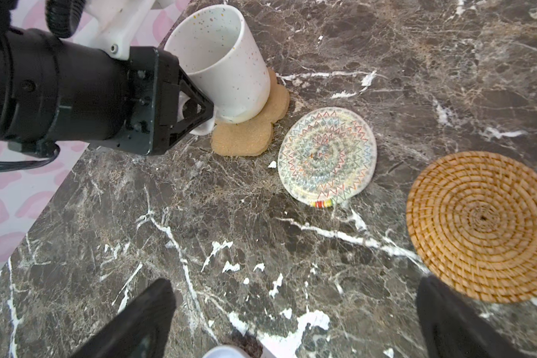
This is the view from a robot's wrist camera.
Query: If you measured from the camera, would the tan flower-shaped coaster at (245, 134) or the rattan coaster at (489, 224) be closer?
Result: the rattan coaster
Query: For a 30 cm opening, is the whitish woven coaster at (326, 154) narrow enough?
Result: yes
